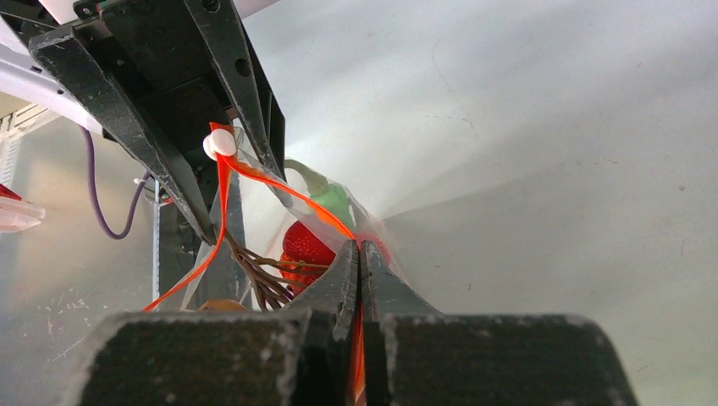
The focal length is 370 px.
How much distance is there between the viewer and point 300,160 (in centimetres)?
48.1

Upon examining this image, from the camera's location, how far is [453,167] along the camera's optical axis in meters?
0.408

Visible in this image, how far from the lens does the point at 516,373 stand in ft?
0.102

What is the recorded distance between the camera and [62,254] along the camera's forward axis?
0.560 metres

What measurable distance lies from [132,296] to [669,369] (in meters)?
0.587

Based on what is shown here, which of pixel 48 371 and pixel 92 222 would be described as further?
pixel 92 222

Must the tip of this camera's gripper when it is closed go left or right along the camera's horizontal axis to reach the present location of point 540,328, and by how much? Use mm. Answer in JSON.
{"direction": "right", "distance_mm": 17}

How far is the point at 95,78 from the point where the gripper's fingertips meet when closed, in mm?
152

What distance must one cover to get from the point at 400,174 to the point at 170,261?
325mm

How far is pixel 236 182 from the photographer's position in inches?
19.88

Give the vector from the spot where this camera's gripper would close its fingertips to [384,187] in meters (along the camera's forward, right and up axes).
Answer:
(0.277, 0.027, 0.037)

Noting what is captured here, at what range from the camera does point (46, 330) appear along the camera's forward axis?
51.2 centimetres

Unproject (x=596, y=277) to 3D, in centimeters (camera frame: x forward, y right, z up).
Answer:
(32.5, 21.1, -6.6)

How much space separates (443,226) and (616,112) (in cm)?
21.3

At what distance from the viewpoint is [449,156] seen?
0.415 m

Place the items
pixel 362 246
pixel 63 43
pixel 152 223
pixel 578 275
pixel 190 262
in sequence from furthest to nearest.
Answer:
pixel 152 223
pixel 190 262
pixel 578 275
pixel 63 43
pixel 362 246

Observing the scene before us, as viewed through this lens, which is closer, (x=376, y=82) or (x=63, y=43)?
(x=63, y=43)

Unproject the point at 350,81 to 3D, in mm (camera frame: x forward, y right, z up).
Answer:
(503, -16, 170)

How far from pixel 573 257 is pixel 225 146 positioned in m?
0.316

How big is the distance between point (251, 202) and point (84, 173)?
35.9 cm

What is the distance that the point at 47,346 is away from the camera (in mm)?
501

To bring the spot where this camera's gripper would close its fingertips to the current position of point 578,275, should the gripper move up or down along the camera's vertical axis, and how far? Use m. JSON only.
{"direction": "down", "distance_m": 0.048}

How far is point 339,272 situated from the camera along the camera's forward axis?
0.338ft

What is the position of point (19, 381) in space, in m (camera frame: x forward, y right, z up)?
(0.494, -0.467, -0.241)

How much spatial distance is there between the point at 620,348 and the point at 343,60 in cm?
46.3

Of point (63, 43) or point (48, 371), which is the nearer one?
point (63, 43)

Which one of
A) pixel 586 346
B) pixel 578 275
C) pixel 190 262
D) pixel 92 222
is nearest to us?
pixel 586 346
